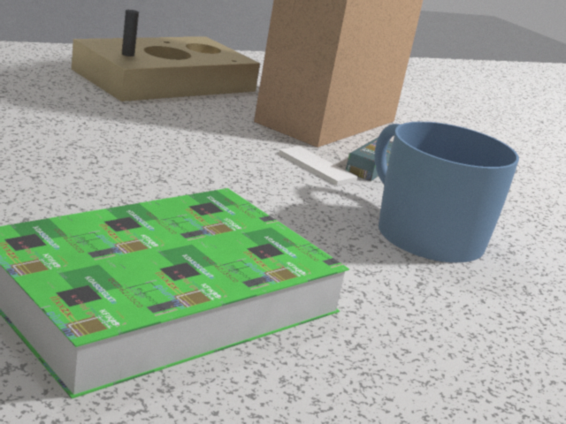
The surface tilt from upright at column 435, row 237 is 5 degrees.
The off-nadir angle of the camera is 66 degrees.
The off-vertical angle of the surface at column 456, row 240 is 5 degrees.
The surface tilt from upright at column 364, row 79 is 0 degrees.
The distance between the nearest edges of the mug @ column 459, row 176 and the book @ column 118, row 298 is 10.6 centimeters.
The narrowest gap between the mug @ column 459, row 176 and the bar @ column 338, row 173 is 3.3 centimeters.
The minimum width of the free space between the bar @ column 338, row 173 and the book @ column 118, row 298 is 14.8 centimeters.
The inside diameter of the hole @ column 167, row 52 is 5.1 centimeters.
